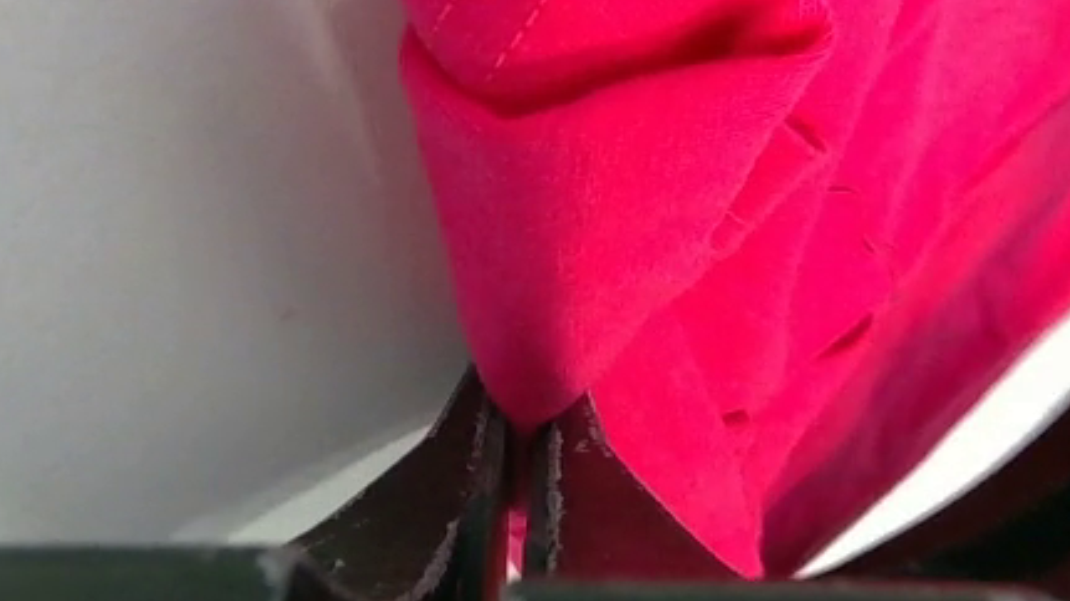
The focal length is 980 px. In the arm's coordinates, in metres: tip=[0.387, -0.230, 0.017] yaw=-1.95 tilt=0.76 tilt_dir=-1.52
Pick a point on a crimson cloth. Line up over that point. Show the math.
Crimson cloth: pixel (793, 157)
Where the gripper would land: (514, 369)
Error right in the image ≈ 0.039 m
Error up in the image ≈ 0.032 m
Image right, in the arm's axes = (cos(yaw), sin(yaw)) = (cos(-1.95), sin(-1.95)) = (-0.370, -0.929)
Image up, in the arm's axes = (-sin(yaw), cos(yaw)) = (0.929, -0.370)
Move = error right × image right + error up × image up = 0.039 × (-0.370, -0.929) + 0.032 × (0.929, -0.370) = (0.015, -0.048) m
Goal = tip + move = (0.387, -0.230) + (0.015, -0.048) = (0.402, -0.278) m
Length of the move = √(0.015² + (-0.048)²) = 0.050 m
Lined up already (within 0.02 m)? 0.050 ≥ 0.02, so no
